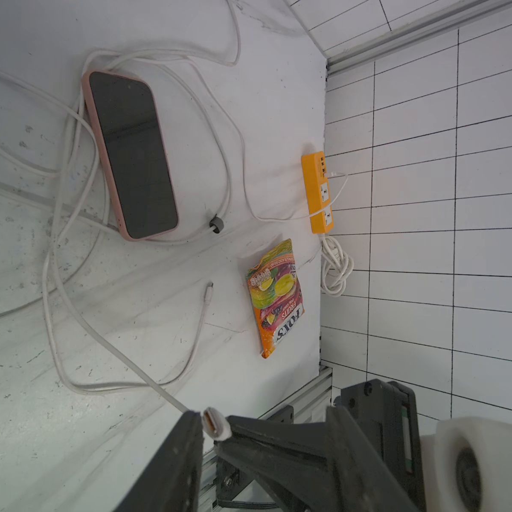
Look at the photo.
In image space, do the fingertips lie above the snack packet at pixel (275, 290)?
No.
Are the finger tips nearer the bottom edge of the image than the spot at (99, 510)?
No.
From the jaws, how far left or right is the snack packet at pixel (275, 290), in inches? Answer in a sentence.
Lining my fingers up with the snack packet at pixel (275, 290) takes a sideways move of 1.7 in right.
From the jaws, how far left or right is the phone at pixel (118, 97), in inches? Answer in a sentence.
Lining my fingers up with the phone at pixel (118, 97) takes a sideways move of 5.0 in left.
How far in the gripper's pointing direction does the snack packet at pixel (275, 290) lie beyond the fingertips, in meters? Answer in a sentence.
The remaining forward travel before the fingers are even with the snack packet at pixel (275, 290) is 0.340 m.
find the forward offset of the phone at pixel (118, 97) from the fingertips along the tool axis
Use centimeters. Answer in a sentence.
Along the tool axis, the phone at pixel (118, 97) sits beyond the tool tip by 24.9 cm.
